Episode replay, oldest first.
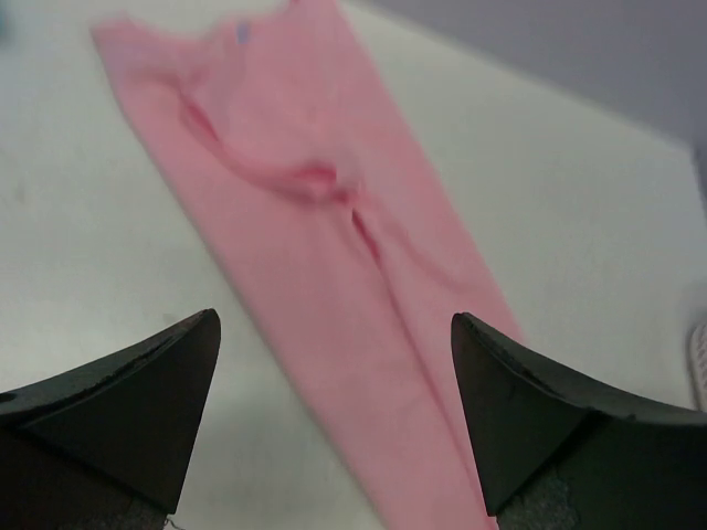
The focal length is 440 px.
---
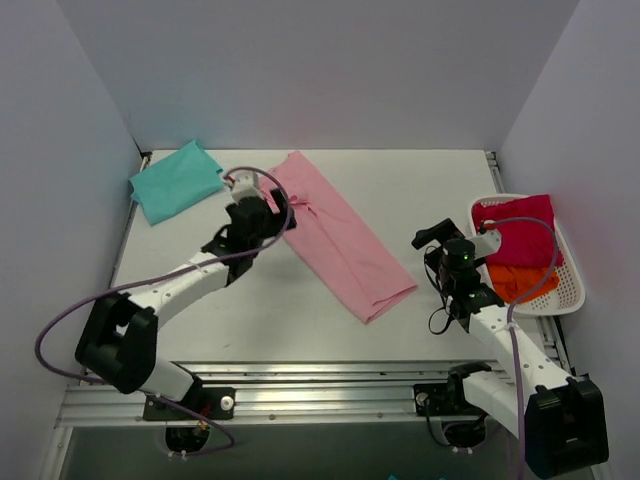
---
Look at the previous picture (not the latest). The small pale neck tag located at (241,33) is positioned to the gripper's left.
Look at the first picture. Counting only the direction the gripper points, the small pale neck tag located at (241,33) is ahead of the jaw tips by 27.7 cm.
